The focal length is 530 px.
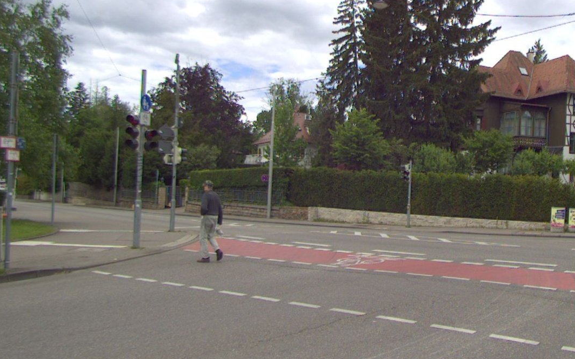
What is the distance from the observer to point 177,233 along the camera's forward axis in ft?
54.6

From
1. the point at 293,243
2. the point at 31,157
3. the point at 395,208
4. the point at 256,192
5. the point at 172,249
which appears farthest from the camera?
the point at 256,192

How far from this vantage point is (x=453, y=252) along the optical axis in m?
11.7

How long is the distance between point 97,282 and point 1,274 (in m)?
1.70

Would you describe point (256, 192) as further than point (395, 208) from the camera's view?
Yes

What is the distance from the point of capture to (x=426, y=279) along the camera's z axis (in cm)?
820

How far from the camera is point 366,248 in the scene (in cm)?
1290

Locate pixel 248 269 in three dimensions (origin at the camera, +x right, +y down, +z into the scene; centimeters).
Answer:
(-67, 156, 974)

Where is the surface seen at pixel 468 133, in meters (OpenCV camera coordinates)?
(14.39, -3.52, 40.94)

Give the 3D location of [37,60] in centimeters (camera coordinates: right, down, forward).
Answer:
(-946, -438, 2192)

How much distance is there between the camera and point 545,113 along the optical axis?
163ft

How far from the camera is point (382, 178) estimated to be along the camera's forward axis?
99.6 ft

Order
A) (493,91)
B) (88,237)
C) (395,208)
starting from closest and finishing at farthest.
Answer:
(88,237)
(395,208)
(493,91)

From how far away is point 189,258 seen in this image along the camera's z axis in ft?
37.5

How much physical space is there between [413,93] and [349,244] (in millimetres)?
29975

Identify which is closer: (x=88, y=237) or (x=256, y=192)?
(x=88, y=237)

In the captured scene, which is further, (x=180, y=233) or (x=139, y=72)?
(x=180, y=233)

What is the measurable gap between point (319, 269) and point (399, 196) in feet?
68.1

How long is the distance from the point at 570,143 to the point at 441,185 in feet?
91.3

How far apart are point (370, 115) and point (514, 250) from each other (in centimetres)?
3020

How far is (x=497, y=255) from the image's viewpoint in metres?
11.2

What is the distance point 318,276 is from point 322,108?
179 feet

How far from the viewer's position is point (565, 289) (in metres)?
7.34
